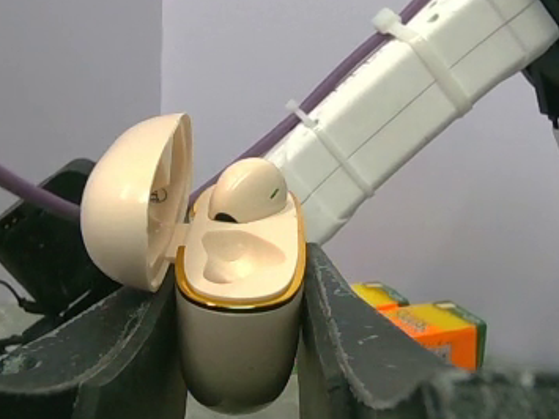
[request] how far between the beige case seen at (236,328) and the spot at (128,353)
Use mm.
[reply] 22 millimetres.
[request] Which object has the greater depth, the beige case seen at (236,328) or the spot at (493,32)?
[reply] The spot at (493,32).
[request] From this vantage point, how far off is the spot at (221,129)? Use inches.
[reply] 38.0 inches.
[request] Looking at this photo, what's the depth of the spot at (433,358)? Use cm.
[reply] 8.2 centimetres.
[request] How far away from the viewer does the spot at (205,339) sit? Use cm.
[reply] 10.1 centimetres.
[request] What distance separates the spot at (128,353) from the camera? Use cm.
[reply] 8.2 centimetres.
